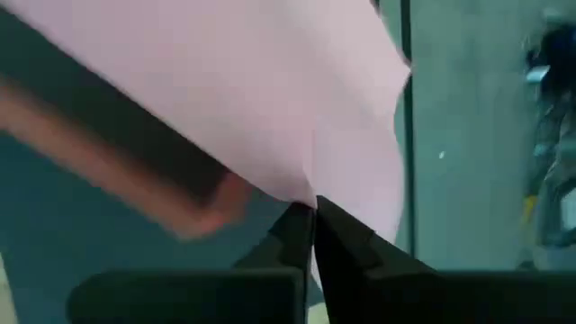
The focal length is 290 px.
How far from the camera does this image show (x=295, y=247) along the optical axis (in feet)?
0.216

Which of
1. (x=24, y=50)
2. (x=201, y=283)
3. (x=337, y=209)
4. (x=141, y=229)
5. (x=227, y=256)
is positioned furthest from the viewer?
(x=227, y=256)

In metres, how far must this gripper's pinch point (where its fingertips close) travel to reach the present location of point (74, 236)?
0.210

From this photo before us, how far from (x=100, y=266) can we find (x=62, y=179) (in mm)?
75

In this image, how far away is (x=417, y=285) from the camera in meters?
0.040

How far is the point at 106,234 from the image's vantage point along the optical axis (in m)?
0.232

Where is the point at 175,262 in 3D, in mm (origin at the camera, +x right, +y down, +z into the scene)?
(-100, 88, 260)

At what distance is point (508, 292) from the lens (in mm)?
35

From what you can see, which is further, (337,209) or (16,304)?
(16,304)

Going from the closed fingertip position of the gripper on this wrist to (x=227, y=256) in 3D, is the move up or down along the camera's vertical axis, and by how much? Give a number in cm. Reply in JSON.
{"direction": "down", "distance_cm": 7.2}

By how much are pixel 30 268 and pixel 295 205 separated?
0.233 m

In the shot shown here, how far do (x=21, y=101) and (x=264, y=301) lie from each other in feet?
0.824

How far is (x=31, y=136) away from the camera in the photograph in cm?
20.3

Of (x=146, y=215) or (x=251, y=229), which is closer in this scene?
(x=146, y=215)

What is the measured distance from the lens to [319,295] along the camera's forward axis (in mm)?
338

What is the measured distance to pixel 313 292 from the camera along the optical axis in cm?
33.5

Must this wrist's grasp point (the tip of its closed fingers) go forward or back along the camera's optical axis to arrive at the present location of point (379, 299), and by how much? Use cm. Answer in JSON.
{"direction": "back", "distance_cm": 5.8}

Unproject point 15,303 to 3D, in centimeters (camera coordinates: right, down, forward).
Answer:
(-19.5, 10.1, 21.0)

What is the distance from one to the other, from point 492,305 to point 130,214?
25.6cm

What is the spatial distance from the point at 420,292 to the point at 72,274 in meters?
0.269

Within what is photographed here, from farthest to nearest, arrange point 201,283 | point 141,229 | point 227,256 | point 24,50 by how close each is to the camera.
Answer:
point 227,256 > point 141,229 > point 24,50 > point 201,283

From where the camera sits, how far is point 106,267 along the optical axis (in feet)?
0.769

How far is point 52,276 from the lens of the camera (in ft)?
0.715

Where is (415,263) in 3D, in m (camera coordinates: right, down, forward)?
(0.027, 0.021, 0.061)

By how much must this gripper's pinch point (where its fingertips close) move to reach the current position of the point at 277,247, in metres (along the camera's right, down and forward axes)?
(-0.013, 0.001, -0.043)

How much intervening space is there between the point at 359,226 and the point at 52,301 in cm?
25.8

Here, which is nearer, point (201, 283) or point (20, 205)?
point (201, 283)
